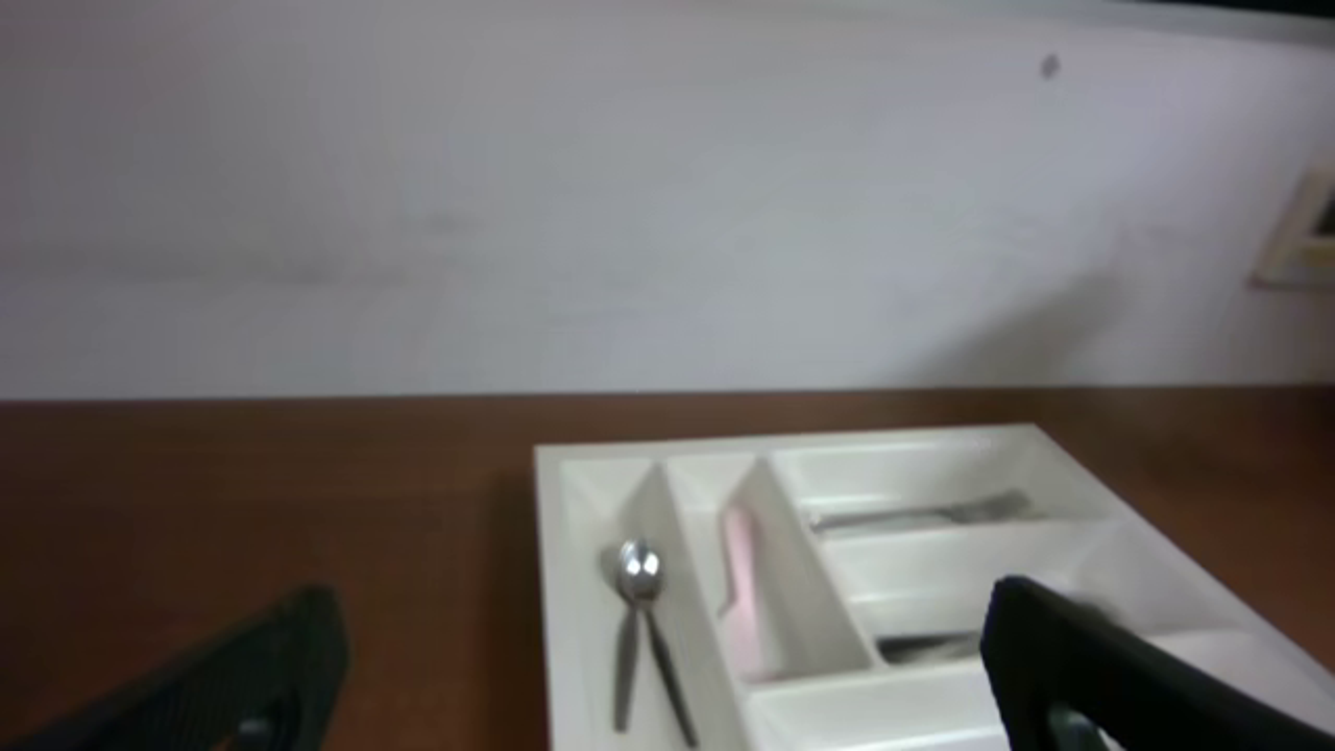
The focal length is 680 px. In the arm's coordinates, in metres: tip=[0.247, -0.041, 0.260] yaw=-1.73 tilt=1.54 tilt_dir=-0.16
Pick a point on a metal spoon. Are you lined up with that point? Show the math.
Metal spoon: pixel (637, 560)
Spot straight below the gripper: below the image
Error right in the image ≈ 0.001 m
Error up in the image ≈ 0.272 m
Image right, in the arm's axes = (cos(yaw), sin(yaw)) = (cos(-1.73), sin(-1.73)) = (-0.159, -0.987)
Image up, in the arm's axes = (-sin(yaw), cos(yaw)) = (0.987, -0.159)
Move = error right × image right + error up × image up = 0.001 × (-0.159, -0.987) + 0.272 × (0.987, -0.159) = (0.268, -0.044) m
Goal = tip + move = (0.247, -0.041) + (0.268, -0.044) = (0.515, -0.085) m
Distance to move = √(0.268² + (-0.044)²) = 0.272 m
Lined up (within 0.02 m)? 0.272 ≥ 0.02, so no
